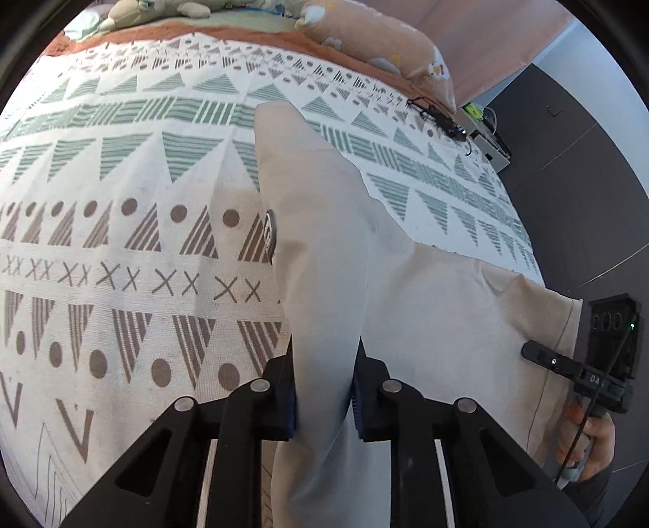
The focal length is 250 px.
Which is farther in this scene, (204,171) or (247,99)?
(247,99)

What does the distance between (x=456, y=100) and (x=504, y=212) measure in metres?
1.109

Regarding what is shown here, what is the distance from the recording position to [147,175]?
6.21 inches

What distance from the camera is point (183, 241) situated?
0.155 meters

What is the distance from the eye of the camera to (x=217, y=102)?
0.748 ft

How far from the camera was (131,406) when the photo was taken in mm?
102

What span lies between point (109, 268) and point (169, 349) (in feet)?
0.228

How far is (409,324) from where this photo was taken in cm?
18.6

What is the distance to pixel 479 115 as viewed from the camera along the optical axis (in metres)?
1.030

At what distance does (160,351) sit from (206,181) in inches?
5.42

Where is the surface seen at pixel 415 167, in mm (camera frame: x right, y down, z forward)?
(140, -163, 333)

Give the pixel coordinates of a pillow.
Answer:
[377,44]

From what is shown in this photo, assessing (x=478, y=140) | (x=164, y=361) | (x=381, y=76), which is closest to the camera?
(x=164, y=361)

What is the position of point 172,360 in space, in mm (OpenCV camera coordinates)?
(-91, 51, 126)

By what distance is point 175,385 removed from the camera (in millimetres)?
121

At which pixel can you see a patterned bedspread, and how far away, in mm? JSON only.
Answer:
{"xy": [121, 252], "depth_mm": 130}

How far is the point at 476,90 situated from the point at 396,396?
5.485ft

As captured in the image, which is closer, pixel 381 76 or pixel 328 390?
pixel 328 390

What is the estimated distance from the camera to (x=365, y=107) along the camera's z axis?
0.364 metres
